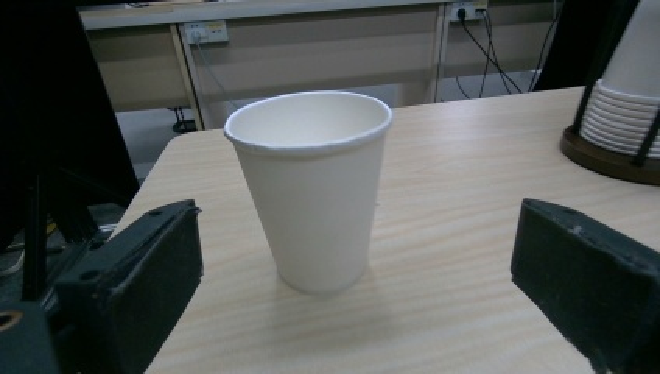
Which has the larger depth value, the surface at x=428, y=102 or the cup near x=315, y=187? Answer: The surface at x=428, y=102.
Which has the larger depth value, the surface at x=193, y=97 or the surface at x=349, y=237? Answer: The surface at x=193, y=97.
Which has the larger depth value, the surface at x=526, y=179 or the surface at x=391, y=88? Answer: The surface at x=391, y=88.
Which has the larger depth value, the surface at x=503, y=80 or the surface at x=246, y=218? Answer: The surface at x=503, y=80.
